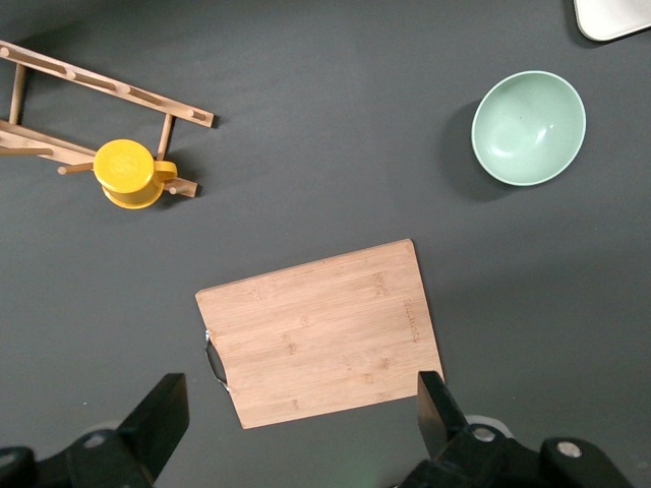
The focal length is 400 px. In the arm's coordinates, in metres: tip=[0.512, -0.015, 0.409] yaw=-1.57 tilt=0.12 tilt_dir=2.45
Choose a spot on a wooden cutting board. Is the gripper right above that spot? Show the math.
Wooden cutting board: at (327, 336)
Spot straight below the gripper: (343, 239)
Error right in the picture ≈ -0.027 m
Error up in the picture ≈ -0.145 m
Picture right, in the arm's axes = (cos(yaw), sin(yaw)) = (cos(-1.57), sin(-1.57)) = (0.001, -1.000)
Picture up, in the arm's axes = (-sin(yaw), cos(yaw)) = (1.000, 0.001)
Move = error right × picture right + error up × picture up = -0.027 × (0.001, -1.000) + (-0.145) × (1.000, 0.001) = (-0.145, 0.027) m
Goal = tip + move = (0.512, -0.015) + (-0.145, 0.027) = (0.367, 0.012) m
Length of the move = √((-0.145)² + 0.027²) = 0.147 m
Lined up (within 0.02 m)? 0.147 ≥ 0.02, so no
